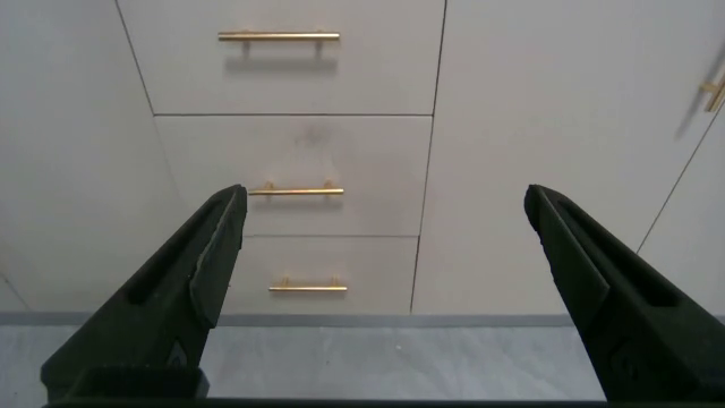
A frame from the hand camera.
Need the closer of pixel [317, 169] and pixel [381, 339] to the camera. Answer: pixel [317, 169]
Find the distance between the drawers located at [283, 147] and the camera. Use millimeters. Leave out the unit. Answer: 551
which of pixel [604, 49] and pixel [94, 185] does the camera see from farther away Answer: pixel [94, 185]
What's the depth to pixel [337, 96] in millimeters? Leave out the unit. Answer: 505
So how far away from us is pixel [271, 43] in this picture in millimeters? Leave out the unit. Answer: 466
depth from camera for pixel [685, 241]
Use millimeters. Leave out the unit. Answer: 664
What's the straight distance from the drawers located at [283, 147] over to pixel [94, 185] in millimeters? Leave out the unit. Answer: 332
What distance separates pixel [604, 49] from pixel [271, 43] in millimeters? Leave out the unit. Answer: 425
